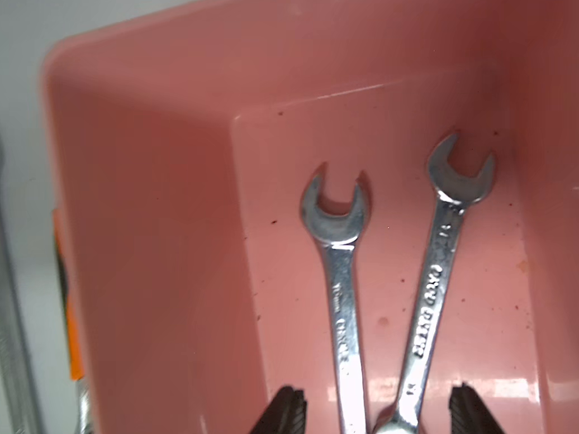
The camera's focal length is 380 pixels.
<question>If I'm looking through this camera, how far away is the surface at (279,38)?</question>
<answer>0.124 m</answer>
<question>Camera-to-surface at (448,141) range?</question>
<answer>0.153 m</answer>
<question>Where along the depth axis is the surface at (452,90), counting from the camera?</question>
<answer>0.152 m</answer>
